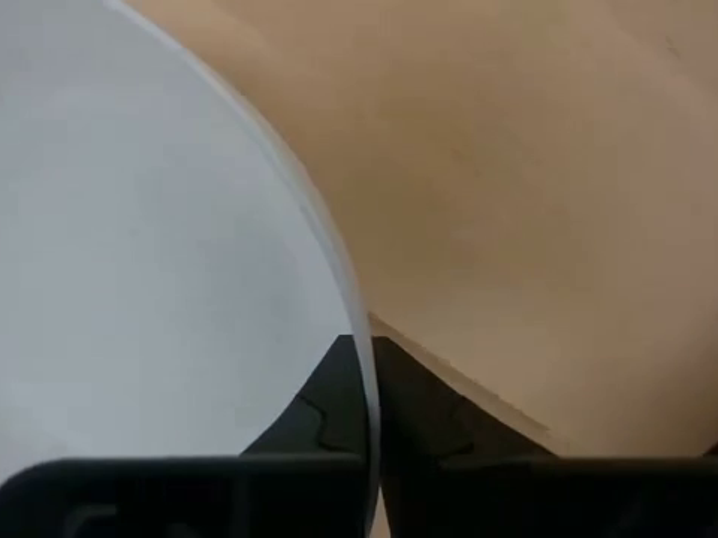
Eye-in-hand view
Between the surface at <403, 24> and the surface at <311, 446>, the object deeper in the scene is the surface at <403, 24>.
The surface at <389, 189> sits 13 centimeters from the camera.
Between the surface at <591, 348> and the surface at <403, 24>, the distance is 10 centimeters.
